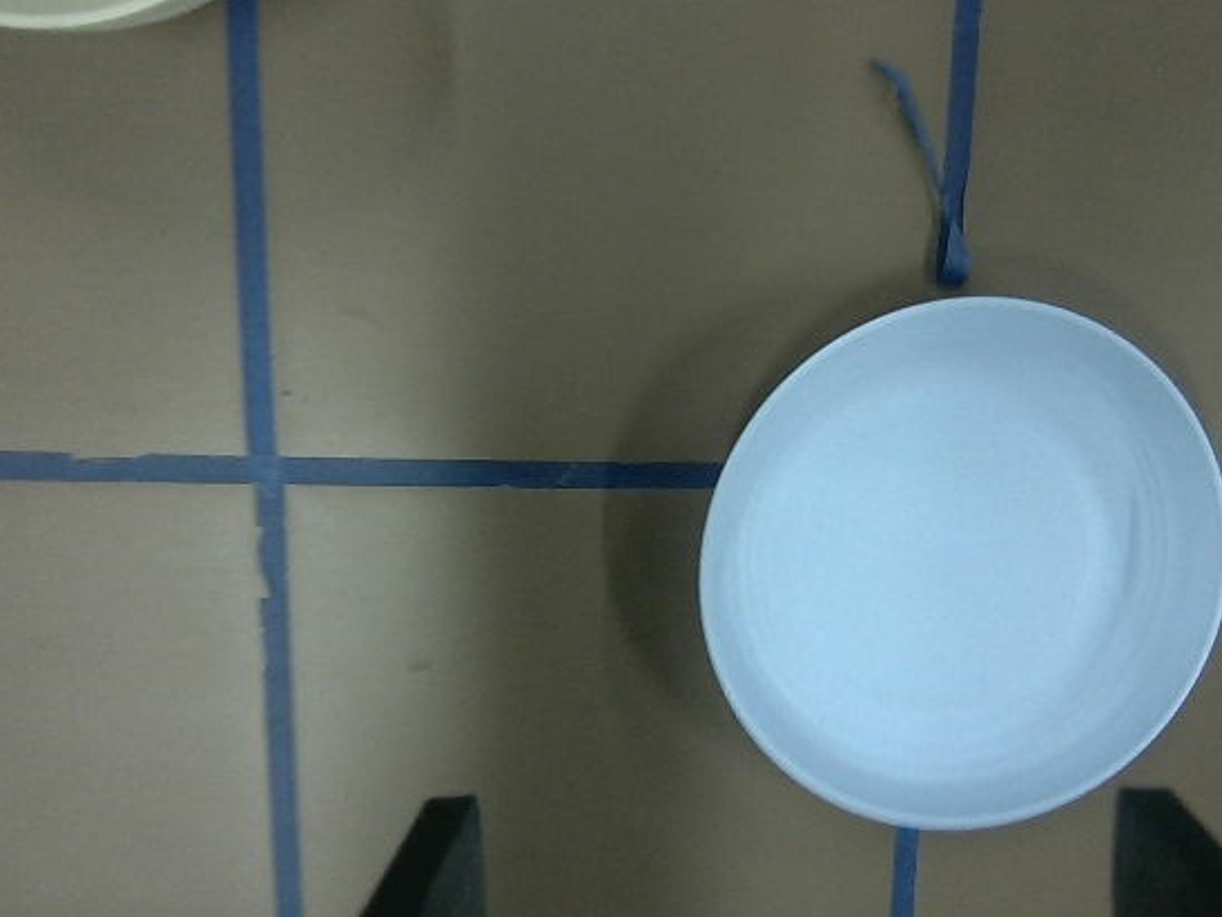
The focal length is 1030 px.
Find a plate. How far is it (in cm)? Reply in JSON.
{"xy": [964, 558], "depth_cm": 45.0}
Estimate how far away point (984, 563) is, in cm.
45.1
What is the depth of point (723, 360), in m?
0.446
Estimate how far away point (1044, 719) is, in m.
0.447
